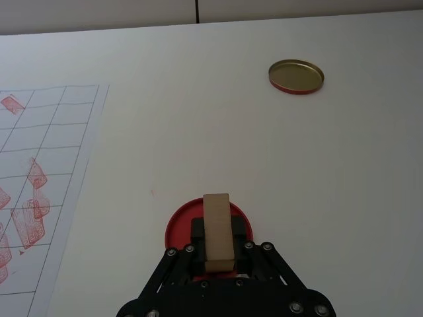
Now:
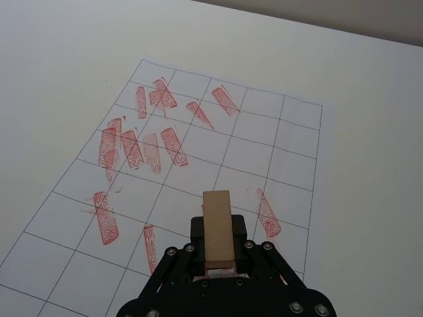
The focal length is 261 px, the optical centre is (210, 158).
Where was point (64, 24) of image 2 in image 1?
out of view
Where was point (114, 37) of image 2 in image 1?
out of view
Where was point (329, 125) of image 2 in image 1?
[98, 98]
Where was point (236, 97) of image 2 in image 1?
[23, 99]
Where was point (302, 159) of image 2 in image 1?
[72, 127]
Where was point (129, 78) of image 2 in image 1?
out of view
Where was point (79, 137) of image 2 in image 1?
out of view
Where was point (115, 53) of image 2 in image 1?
out of view
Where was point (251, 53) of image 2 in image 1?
[41, 65]
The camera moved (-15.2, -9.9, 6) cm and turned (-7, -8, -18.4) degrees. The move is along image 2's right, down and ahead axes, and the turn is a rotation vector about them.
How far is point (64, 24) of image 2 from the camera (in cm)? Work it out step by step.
In image 1: out of view, so can't triangulate
Depth ≈ 27.3 cm
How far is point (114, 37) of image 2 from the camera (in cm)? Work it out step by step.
In image 1: out of view, so can't triangulate
Depth ≈ 26.5 cm
